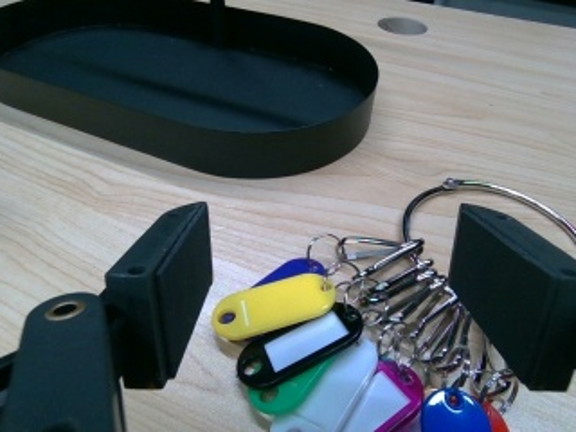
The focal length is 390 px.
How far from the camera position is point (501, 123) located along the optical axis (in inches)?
10.21

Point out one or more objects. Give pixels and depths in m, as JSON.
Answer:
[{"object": "tray", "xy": [216, 143], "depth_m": 0.199}, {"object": "keys", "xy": [342, 346], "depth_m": 0.131}]

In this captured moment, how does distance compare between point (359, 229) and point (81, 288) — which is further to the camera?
point (359, 229)

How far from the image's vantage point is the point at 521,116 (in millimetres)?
268

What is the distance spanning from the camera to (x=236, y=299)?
0.495 feet

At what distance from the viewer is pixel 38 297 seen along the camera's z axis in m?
0.159

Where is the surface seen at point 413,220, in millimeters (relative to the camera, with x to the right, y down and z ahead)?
(62, 2, 192)

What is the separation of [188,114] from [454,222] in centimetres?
17.8

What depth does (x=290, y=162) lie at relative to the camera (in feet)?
0.685

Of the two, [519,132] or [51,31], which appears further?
[51,31]

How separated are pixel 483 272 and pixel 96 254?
0.156 meters

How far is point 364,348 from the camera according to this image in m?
0.133

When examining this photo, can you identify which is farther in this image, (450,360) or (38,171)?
(38,171)

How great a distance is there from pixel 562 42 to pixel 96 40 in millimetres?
431

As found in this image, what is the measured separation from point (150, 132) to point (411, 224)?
145mm

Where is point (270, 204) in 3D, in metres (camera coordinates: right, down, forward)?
(-0.008, -0.006, 0.199)

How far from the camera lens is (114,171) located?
21.6 cm

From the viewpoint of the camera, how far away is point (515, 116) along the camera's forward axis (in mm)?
267
